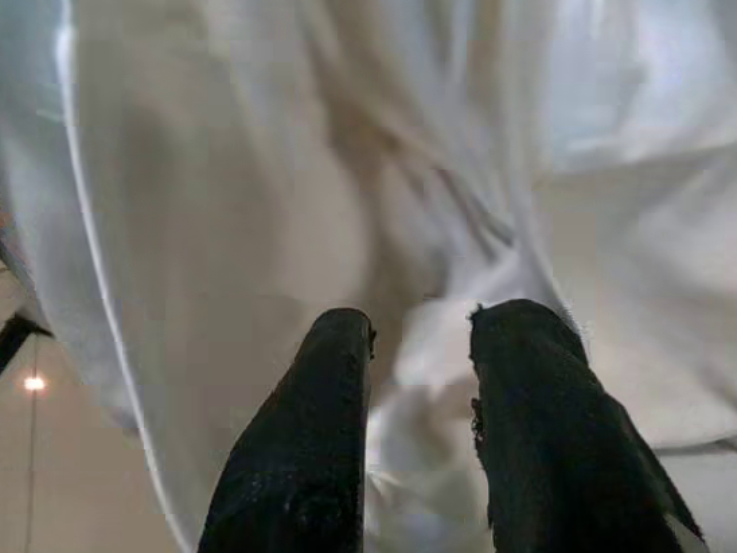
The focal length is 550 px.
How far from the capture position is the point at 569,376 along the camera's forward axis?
0.235 ft

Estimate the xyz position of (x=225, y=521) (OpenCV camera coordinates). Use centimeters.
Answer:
(-1.5, 2.6, 5.9)

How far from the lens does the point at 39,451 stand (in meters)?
0.918

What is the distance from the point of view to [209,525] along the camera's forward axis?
0.195ft

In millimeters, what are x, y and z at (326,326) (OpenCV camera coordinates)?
(-7, 8, 90)

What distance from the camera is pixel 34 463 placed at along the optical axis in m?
0.906

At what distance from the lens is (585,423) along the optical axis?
64mm

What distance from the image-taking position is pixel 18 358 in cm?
102.6

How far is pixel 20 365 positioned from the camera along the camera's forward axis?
101.6 cm

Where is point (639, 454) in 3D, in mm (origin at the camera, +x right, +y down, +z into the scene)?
(31, 20, 61)

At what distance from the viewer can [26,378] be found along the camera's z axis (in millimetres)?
1001

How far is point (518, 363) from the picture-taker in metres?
0.074
